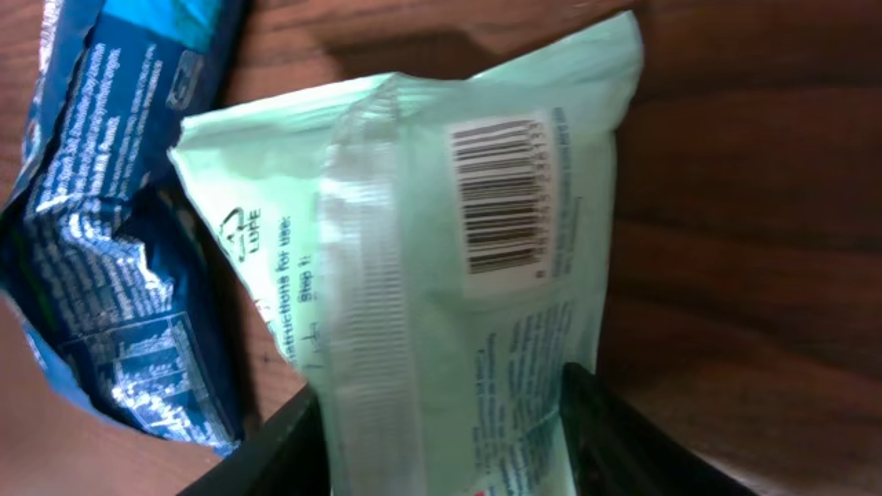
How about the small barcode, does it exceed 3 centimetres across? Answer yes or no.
no
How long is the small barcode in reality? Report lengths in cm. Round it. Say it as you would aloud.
three centimetres
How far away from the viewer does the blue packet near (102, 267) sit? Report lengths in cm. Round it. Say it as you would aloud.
twelve centimetres
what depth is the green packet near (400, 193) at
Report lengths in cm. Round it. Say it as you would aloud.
seven centimetres
